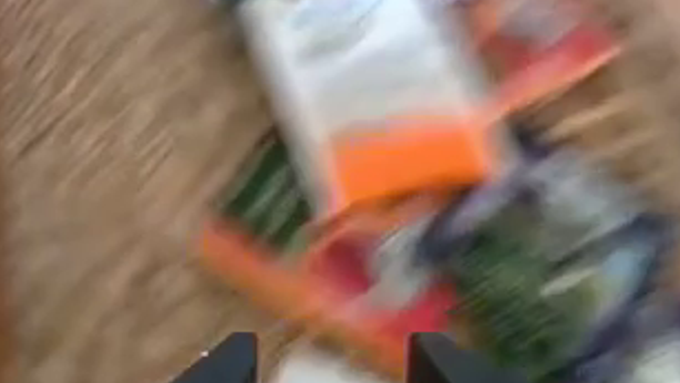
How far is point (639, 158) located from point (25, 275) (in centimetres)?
20.7

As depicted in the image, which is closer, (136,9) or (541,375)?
(541,375)

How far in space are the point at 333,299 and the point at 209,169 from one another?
0.193 feet

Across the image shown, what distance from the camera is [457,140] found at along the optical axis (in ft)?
0.778

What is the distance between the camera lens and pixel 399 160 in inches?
9.04

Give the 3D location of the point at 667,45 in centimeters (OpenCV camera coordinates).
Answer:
(12.3, -5.5, 29.4)

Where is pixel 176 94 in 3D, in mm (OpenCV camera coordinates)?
(-56, -33, 239)

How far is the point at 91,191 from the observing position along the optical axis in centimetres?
21.7

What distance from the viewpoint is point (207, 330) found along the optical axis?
0.667 feet

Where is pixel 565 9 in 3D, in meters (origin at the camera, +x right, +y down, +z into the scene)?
(0.083, -0.067, 0.285)

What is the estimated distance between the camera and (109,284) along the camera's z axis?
8.03 inches

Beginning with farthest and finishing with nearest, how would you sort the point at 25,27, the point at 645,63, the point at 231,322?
the point at 645,63
the point at 25,27
the point at 231,322

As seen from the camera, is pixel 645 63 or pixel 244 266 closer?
pixel 244 266

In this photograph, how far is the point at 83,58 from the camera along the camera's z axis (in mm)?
239

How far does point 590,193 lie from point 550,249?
2.8 cm

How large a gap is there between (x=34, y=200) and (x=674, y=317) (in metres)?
0.200

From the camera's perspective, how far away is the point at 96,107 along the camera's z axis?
231 mm

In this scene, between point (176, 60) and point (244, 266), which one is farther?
point (176, 60)

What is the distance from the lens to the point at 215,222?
218mm

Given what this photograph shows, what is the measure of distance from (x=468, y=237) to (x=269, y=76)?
0.087 meters

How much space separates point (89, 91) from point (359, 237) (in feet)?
0.334

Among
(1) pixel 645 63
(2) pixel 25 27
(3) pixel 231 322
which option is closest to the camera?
(3) pixel 231 322

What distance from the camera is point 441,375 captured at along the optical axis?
8.9 cm
